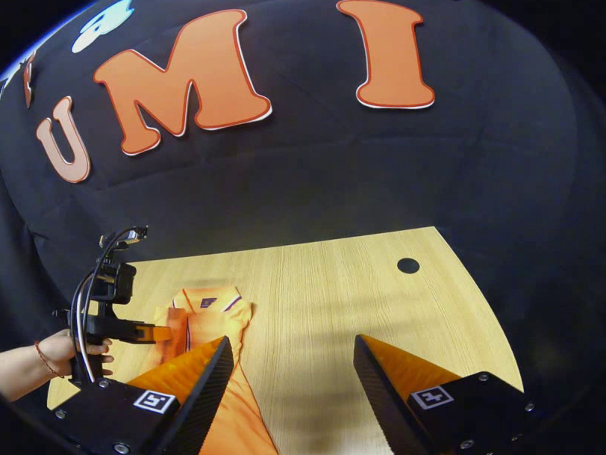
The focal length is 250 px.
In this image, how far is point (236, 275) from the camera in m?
0.596

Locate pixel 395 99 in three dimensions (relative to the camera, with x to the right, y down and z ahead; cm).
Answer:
(17.8, -27.6, 36.9)

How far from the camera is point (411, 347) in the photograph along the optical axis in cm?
34.0

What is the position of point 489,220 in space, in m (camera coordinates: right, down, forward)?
(0.574, -0.038, 0.569)

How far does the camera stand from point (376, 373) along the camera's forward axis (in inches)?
3.66

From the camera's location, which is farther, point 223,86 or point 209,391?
point 223,86

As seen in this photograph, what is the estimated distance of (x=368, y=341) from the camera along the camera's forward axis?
0.129 m

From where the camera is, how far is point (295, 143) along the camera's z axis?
0.450 m

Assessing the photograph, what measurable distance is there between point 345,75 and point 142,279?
82.3 centimetres

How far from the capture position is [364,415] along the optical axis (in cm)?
24.4

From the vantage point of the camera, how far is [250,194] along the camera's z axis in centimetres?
54.5

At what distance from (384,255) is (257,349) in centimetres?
39.0

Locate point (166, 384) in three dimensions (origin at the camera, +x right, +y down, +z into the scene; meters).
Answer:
(-0.062, 0.081, 0.073)

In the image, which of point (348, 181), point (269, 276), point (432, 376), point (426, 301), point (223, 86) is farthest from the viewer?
point (269, 276)

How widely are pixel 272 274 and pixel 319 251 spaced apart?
147 mm

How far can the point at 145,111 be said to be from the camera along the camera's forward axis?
14.41 inches

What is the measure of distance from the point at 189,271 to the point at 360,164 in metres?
0.565

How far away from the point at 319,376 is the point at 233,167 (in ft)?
1.612

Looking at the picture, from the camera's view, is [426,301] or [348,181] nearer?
[426,301]

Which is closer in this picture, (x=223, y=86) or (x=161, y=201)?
(x=223, y=86)

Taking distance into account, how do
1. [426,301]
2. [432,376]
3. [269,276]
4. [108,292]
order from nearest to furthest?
1. [432,376]
2. [108,292]
3. [426,301]
4. [269,276]

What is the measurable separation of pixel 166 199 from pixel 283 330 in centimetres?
46.1

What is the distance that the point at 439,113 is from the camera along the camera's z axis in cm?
37.8
